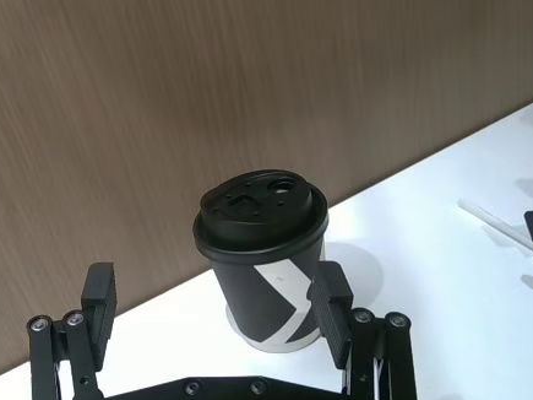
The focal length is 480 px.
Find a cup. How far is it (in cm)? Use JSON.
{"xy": [260, 226], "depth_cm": 28.3}
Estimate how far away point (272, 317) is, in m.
0.31
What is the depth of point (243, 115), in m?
0.41
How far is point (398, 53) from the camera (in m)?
0.46
